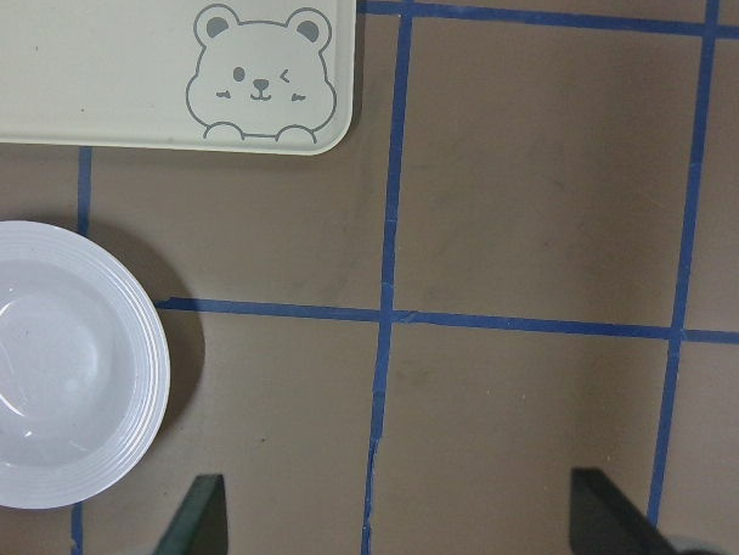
Input: how much left or right till im lined up with the white round plate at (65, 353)
Answer in inches.
Output: left by 9.6 inches
Input: How far does the hand need to go straight ahead to be even with the white round plate (inches)?
Output: 11.4 inches
